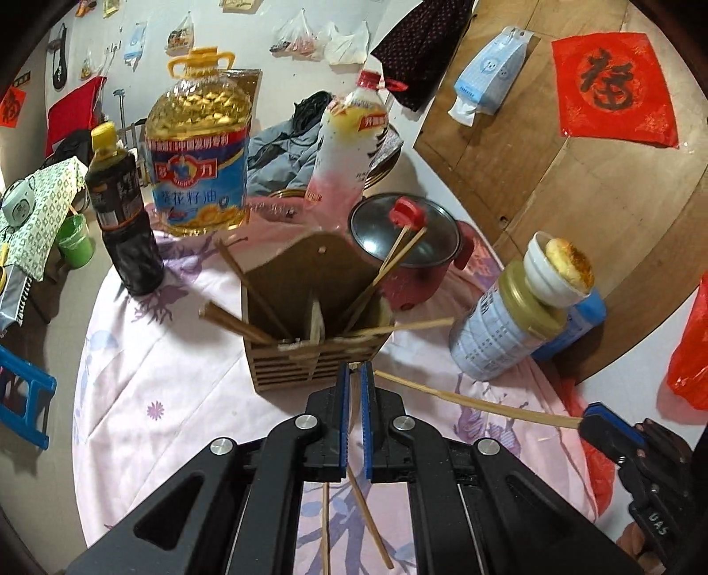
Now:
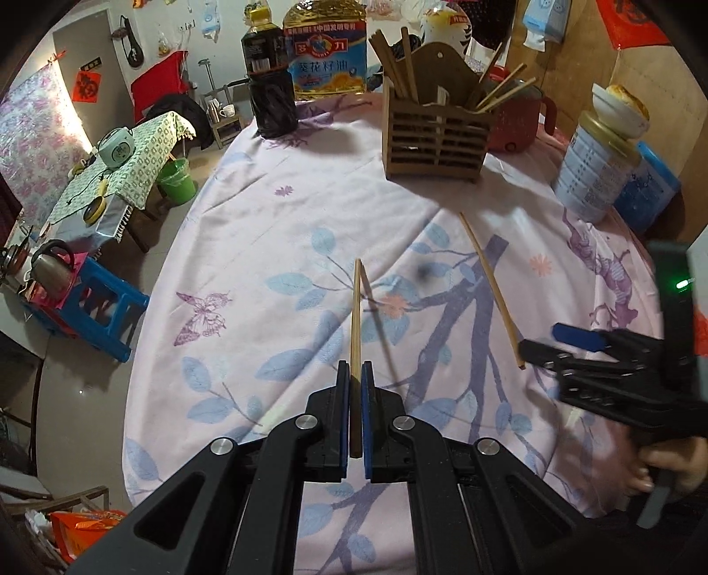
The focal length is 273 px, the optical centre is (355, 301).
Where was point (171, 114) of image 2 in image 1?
[73, 161]
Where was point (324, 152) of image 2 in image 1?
[189, 340]
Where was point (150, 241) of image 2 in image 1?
[51, 311]
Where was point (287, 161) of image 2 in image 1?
[154, 352]
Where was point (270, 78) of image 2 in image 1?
[121, 234]
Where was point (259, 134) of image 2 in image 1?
[123, 288]
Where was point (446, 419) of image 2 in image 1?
out of view
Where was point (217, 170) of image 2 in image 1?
[87, 356]
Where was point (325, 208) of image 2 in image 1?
[199, 444]
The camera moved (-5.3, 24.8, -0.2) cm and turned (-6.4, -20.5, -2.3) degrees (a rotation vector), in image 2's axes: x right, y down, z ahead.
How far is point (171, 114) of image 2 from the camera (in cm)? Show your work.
In image 1: (73, 161)
Lens distortion: too large to triangulate
Depth by eye ≈ 112.2 cm
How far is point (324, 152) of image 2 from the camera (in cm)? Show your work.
In image 1: (189, 340)
Lens distortion: too large to triangulate
Depth by eye ≈ 39.3 cm
